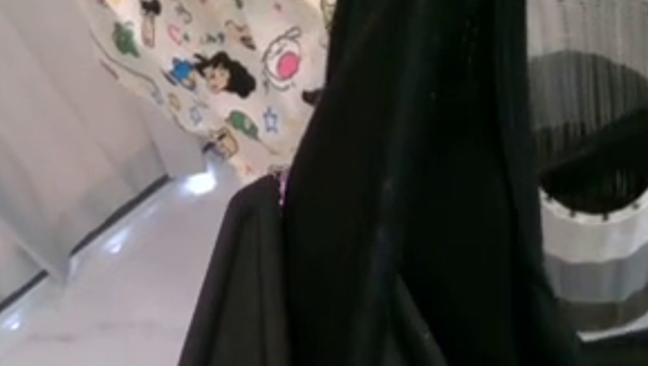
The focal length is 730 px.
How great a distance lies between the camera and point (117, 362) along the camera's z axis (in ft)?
4.795

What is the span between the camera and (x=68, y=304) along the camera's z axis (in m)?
1.592

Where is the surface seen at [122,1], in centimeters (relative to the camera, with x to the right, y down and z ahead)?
(-19.9, -17.9, 70.7)

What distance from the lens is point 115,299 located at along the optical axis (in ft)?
5.169

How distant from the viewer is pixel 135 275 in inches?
63.40

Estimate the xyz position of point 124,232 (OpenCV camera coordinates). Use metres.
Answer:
(-0.479, 0.120, 1.704)

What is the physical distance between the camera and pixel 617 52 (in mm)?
1263

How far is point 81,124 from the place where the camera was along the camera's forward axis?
62.62 inches

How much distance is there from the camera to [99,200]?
1703 mm

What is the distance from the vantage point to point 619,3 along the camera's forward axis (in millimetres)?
1202

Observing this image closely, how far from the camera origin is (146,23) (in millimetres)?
713
